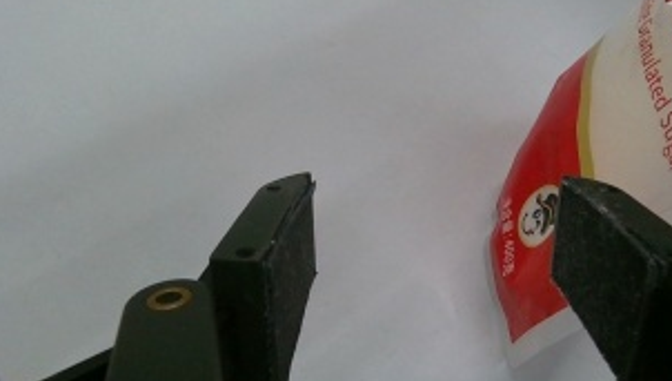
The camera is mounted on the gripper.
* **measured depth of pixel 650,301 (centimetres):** 6.6
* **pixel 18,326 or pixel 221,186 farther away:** pixel 221,186
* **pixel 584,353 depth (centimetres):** 17.4
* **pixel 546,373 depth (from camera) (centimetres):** 16.9
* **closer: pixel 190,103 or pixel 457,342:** pixel 457,342
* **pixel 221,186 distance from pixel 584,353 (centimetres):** 15.4
